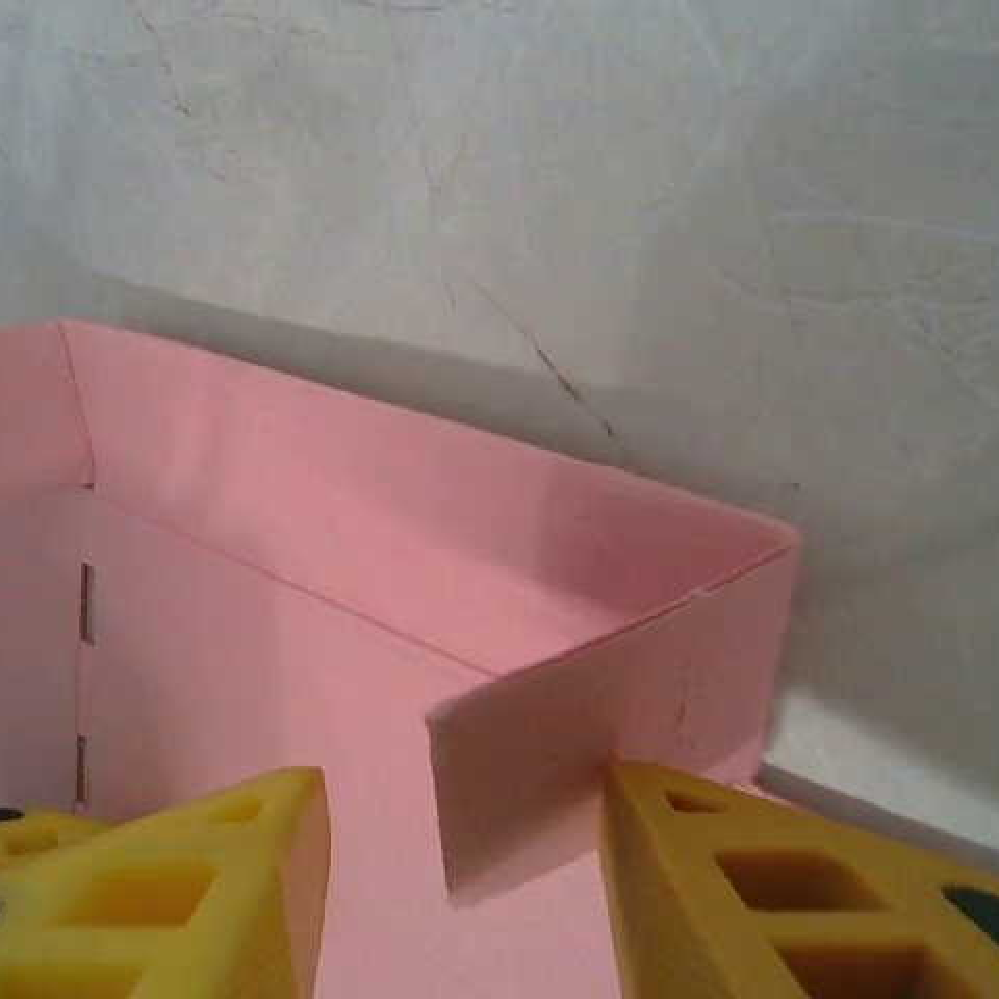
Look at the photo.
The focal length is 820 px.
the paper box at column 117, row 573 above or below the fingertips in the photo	above
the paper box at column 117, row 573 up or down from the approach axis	down
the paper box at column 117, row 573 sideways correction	left: 0.075 m
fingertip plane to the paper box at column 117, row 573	0.086 m
